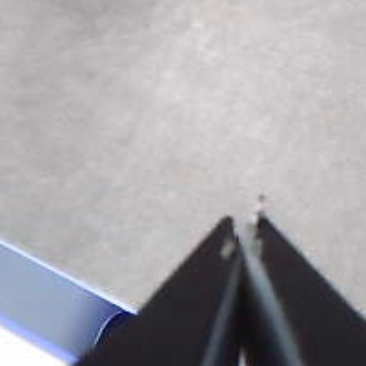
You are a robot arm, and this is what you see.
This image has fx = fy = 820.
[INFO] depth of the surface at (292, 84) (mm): 435
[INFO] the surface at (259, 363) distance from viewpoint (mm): 113
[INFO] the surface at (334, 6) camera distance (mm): 432
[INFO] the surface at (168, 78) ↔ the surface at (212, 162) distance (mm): 57
